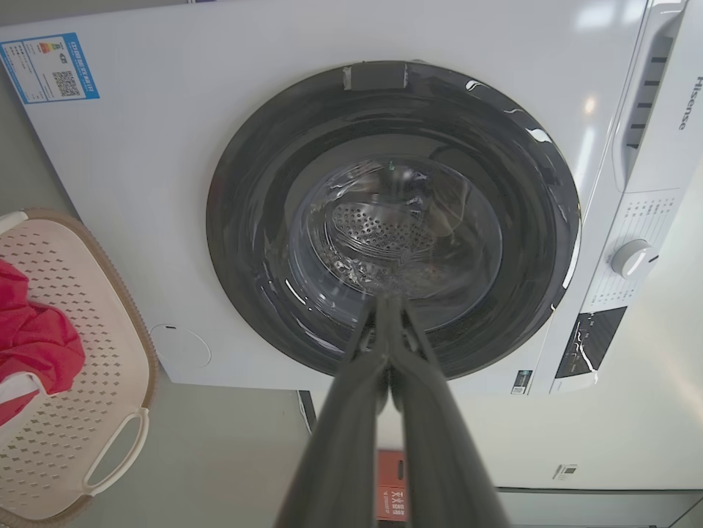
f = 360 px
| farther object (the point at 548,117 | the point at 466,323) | The point at 466,323 |
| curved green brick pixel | No curved green brick in view |
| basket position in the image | 92,309 |
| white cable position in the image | Not visible |
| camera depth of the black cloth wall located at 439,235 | Not in view |
